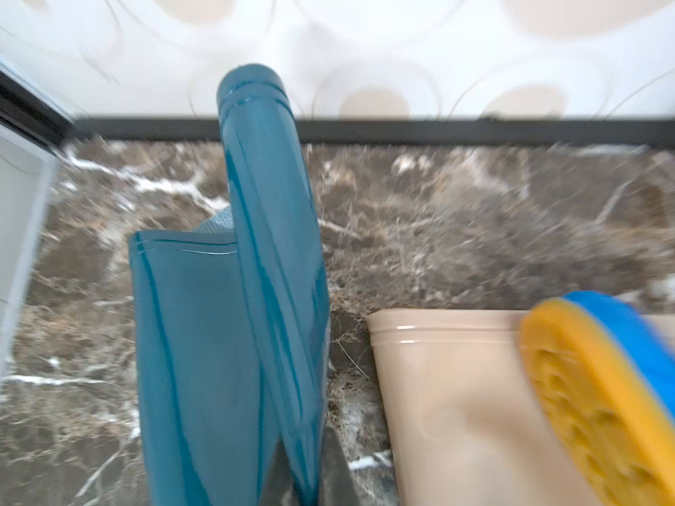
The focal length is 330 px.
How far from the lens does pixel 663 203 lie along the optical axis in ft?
0.76

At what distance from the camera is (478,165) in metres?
0.25

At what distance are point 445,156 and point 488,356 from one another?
0.13m

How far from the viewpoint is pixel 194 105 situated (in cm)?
28.6

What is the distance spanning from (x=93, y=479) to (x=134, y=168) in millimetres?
229

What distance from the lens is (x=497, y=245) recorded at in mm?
233

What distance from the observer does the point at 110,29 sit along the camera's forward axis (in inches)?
8.56

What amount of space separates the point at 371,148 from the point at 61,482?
32.9 cm

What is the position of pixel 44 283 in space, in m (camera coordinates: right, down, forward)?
(-0.250, 0.024, 0.254)

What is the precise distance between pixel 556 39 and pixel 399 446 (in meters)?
0.24

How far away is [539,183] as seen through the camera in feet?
0.79

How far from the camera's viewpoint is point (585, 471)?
0.537 feet

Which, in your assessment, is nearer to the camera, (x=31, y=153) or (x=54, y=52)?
(x=54, y=52)

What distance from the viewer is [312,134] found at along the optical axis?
10.72 inches

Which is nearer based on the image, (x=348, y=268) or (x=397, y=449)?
(x=397, y=449)

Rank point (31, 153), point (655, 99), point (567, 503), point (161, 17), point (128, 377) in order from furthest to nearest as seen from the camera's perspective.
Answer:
point (31, 153)
point (655, 99)
point (128, 377)
point (161, 17)
point (567, 503)

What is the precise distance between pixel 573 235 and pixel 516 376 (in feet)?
0.33

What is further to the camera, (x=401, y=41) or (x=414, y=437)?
(x=401, y=41)

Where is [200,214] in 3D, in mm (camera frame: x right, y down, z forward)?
(-111, -29, 256)

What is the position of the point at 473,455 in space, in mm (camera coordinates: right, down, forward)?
(71, 101, 181)

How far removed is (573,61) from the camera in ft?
0.76

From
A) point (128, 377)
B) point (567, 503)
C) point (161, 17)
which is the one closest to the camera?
point (567, 503)

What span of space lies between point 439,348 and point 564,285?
0.10 meters
